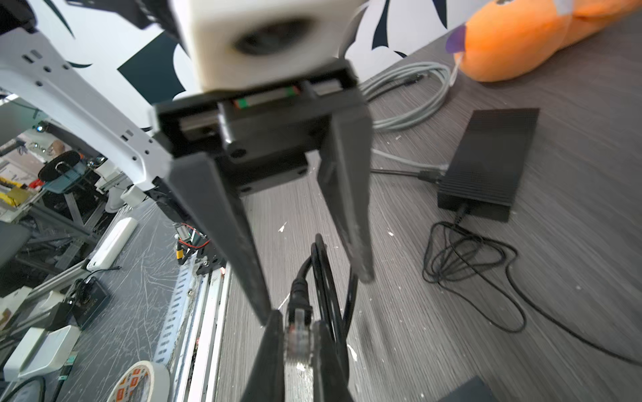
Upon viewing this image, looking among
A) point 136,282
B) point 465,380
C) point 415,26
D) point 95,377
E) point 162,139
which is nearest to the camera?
point 162,139

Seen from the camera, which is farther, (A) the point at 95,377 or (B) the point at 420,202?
(A) the point at 95,377

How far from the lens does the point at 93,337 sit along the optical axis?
1.461ft

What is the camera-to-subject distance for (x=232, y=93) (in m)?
0.104

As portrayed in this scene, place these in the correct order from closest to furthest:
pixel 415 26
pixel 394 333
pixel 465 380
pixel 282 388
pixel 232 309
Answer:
pixel 282 388
pixel 465 380
pixel 394 333
pixel 232 309
pixel 415 26

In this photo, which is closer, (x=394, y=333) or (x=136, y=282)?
(x=394, y=333)

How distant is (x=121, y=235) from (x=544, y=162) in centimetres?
88.0

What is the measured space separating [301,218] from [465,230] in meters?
0.225

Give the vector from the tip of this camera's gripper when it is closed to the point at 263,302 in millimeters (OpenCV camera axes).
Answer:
(-19, -8, 8)

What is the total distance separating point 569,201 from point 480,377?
0.183 metres

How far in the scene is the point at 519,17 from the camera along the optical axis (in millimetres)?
274

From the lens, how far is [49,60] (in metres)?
0.263

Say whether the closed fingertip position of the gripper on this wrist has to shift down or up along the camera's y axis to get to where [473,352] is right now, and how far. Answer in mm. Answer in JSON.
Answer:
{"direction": "down", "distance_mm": 68}

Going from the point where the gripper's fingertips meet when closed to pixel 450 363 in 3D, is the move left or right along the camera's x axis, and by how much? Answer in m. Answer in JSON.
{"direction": "right", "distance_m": 0.124}

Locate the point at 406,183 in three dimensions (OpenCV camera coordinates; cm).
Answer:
(14.2, -2.6, 32.1)

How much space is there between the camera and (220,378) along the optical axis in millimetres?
279

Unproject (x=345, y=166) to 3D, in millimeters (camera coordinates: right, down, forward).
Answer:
(18, -16, 107)

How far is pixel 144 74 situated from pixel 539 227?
2.617 ft

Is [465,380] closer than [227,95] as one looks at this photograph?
No

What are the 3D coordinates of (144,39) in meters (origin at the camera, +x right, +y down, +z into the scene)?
(-0.380, -0.358, 0.526)

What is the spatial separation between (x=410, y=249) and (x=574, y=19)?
339 millimetres

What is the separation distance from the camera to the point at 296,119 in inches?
4.10

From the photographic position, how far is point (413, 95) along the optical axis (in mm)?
430

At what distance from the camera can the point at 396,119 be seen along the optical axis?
38.4 cm

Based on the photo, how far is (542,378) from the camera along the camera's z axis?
0.165 metres

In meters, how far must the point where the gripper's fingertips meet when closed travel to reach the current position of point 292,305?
0.011

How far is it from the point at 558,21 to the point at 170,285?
673 mm
